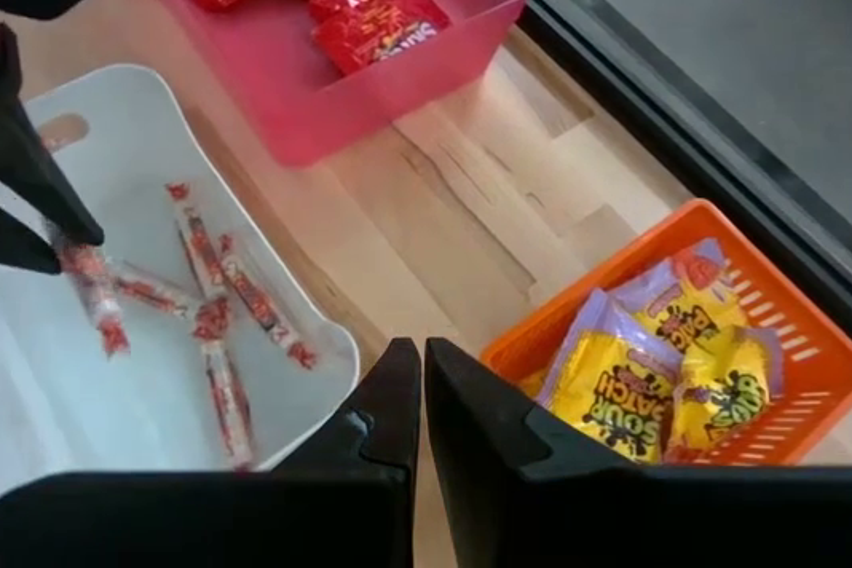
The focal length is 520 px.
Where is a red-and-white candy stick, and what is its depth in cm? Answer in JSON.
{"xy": [275, 323], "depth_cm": 26.6}
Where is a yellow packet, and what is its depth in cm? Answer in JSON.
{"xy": [731, 375], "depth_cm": 22.3}
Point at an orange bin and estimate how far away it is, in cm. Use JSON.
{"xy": [830, 375], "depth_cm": 24.1}
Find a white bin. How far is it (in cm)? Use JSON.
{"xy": [40, 409], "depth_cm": 24.9}
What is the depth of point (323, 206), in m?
0.311
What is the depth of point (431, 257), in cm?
30.2
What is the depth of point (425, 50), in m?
0.285
